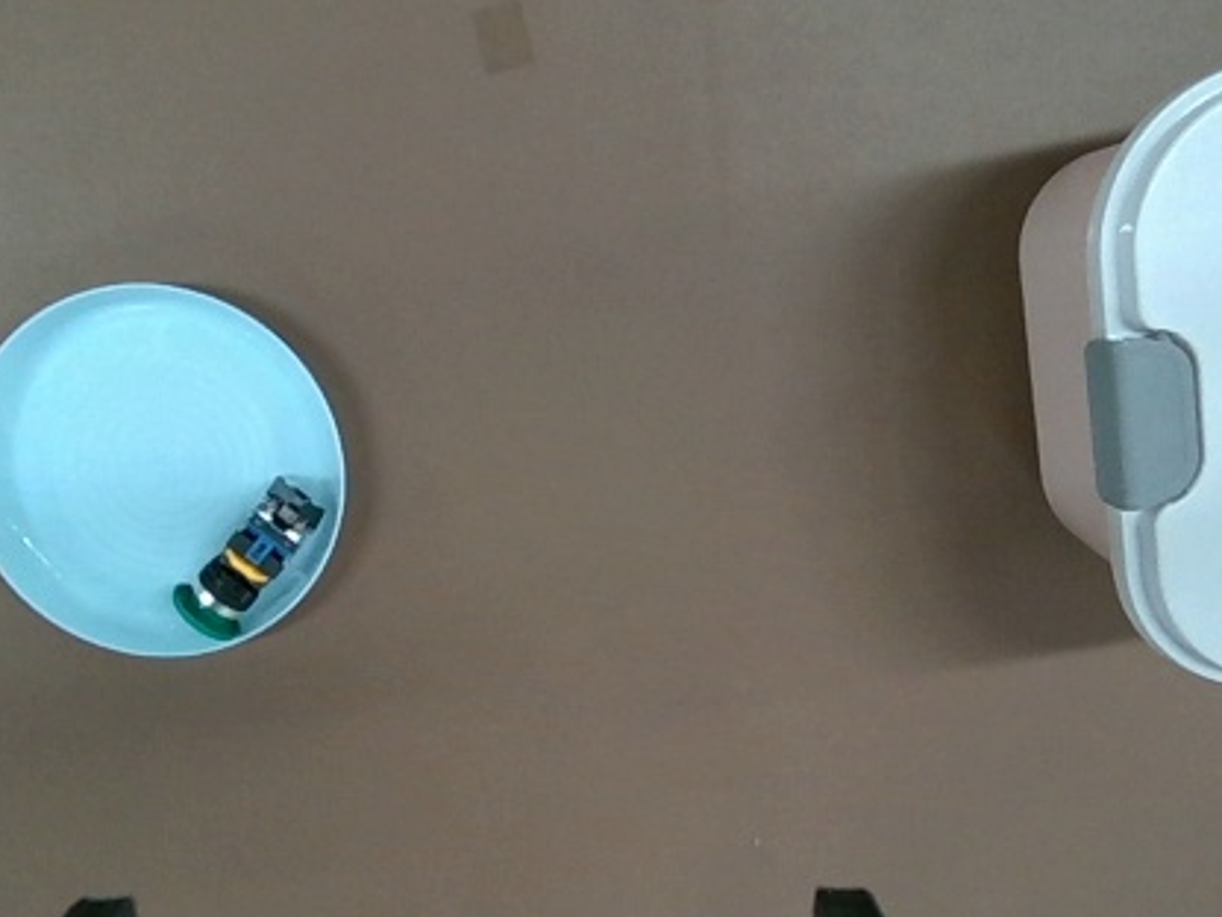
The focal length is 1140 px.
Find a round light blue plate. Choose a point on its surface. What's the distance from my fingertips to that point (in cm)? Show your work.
Where the fingertips would meet: pixel (484, 913), depth ~ 16.4 cm
Round light blue plate: pixel (130, 424), depth ~ 56.4 cm
Forward = object depth - fingertip depth = 56.4 - 16.4 = 40.0 cm
Right of the fingertips ~ -20.1 cm
Down from the fingertips ~ -9.1 cm
Distance = sqrt(forward**2 + right**2 + down**2) = sqrt(40.0**2 + (-20.1)**2 + (-9.1)**2) = 45.7 cm
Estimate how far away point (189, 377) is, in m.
0.560
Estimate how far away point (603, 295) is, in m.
0.556
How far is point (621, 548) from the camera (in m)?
0.583
